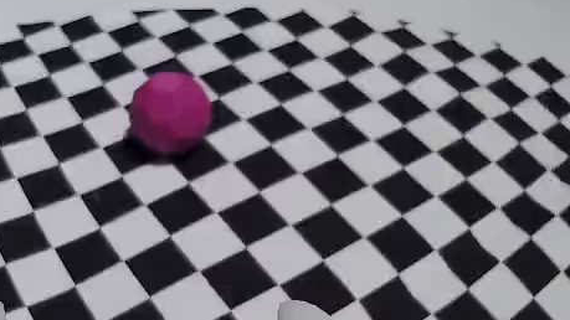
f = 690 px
Is the ball small enough across to fit a 4.9 cm opening? (Y/N)
Answer: Y
What depth would a depth sensor at the camera report for the ball? Tell me briefly.
Answer: About 26.3 cm.
